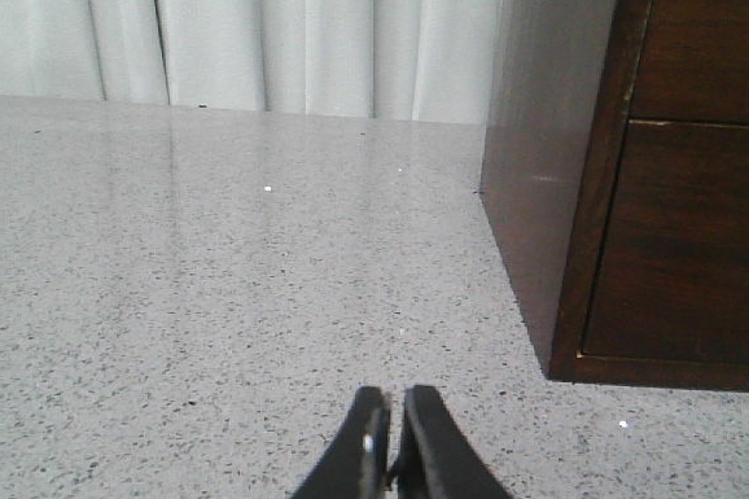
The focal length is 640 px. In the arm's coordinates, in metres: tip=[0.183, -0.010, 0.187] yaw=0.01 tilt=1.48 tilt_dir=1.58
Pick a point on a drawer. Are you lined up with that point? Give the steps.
Drawer: at (704, 281)
Where the gripper would land, going straight down: below the picture
Offset right in the picture ≈ 0.125 m
Offset up in the picture ≈ 0.135 m
Picture right, in the arm's axes = (cos(yaw), sin(yaw)) = (cos(0.01), sin(0.01)) = (1.000, 0.010)
Picture up, in the arm's axes = (-sin(yaw), cos(yaw)) = (-0.010, 1.000)
Move = offset right * picture right + offset up * picture up = 0.125 * (1.000, 0.010) + 0.135 * (-0.010, 1.000) = (0.124, 0.136) m
Target = tip + move = (0.183, -0.010) + (0.124, 0.136) = (0.307, 0.126) m
Length of the move = sqrt(0.124^2 + 0.136^2) = 0.184 m
Lined up (within 0.02 m)? 0.184 >= 0.02, so no
